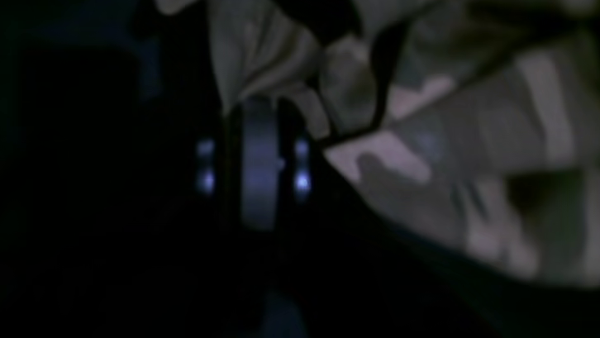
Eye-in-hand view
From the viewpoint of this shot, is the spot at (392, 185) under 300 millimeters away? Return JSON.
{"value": true}
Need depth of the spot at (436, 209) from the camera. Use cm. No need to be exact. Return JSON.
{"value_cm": 15}
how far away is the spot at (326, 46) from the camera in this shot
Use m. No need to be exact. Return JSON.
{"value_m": 0.14}
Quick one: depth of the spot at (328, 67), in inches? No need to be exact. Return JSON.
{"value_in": 5}
